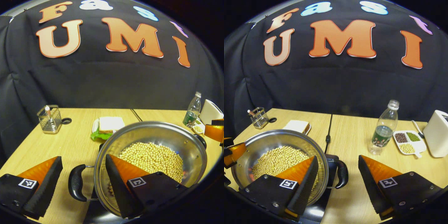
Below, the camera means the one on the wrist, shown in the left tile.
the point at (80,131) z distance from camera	37.2 centimetres
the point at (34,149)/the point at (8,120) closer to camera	the point at (34,149)
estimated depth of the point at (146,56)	44.6 centimetres
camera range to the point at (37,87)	49.5 centimetres
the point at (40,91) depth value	51.7 centimetres
